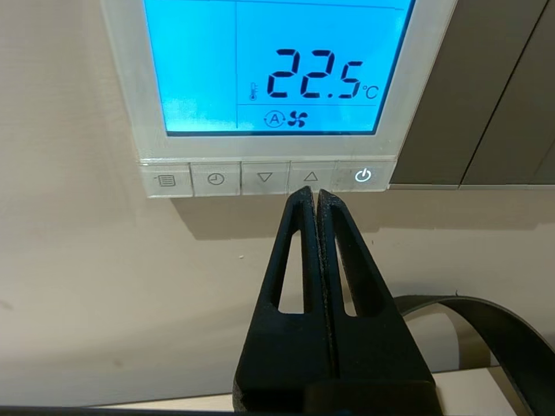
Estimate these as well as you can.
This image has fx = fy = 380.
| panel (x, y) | 128,87 |
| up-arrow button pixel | 310,175 |
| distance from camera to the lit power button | 0.13 meters |
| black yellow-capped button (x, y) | not found |
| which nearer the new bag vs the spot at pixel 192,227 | can't see any new bag |
